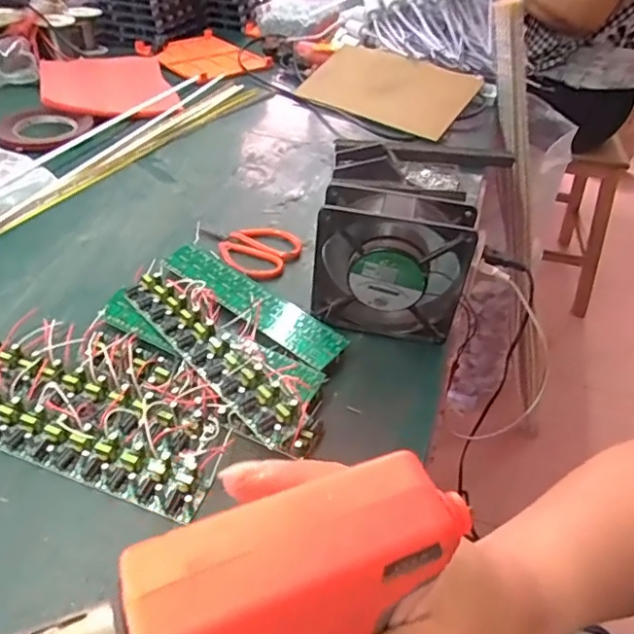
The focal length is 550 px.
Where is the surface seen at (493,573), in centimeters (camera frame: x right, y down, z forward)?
(6.9, 10.0, 21.4)

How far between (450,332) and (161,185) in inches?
15.43

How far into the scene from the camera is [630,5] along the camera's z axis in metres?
1.087

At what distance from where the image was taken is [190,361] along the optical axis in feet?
1.389

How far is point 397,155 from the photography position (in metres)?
0.687

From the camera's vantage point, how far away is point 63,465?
0.370 m

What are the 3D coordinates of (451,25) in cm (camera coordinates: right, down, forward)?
(23.0, -49.7, 94.0)

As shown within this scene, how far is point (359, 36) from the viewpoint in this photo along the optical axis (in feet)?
3.319

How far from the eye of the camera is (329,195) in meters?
0.441

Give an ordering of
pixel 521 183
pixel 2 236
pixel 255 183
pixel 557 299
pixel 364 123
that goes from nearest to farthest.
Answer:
pixel 2 236 → pixel 255 183 → pixel 364 123 → pixel 521 183 → pixel 557 299

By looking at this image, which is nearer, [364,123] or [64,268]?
[64,268]

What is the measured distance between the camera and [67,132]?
30.17 inches

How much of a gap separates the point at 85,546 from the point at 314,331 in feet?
0.743

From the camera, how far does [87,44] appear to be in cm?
98.9

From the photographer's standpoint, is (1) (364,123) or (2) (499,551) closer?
(2) (499,551)

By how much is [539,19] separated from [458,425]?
914 millimetres

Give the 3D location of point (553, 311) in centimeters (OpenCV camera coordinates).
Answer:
(68.1, -1.5, 158.4)

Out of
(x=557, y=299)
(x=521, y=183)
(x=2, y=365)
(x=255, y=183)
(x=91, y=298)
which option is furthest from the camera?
(x=557, y=299)

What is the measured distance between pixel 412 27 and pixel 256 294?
676mm

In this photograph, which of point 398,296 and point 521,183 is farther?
point 521,183

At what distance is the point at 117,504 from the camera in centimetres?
35.5

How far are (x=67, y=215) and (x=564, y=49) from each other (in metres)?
1.110

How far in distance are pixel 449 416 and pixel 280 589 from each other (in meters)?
1.280
